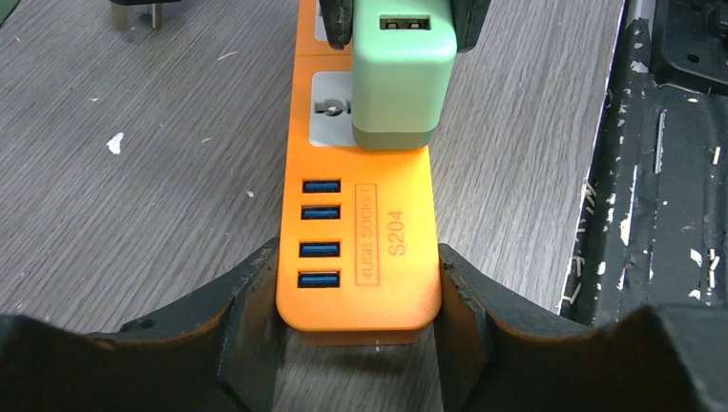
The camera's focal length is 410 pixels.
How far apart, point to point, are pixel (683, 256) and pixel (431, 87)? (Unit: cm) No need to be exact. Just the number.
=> 13
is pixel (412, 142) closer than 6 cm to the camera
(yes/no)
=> No
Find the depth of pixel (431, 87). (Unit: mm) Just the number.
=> 108
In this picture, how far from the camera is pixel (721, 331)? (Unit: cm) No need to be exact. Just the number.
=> 3
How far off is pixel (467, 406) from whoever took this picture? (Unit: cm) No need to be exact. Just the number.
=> 9
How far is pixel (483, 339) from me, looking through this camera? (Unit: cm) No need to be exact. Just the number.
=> 8
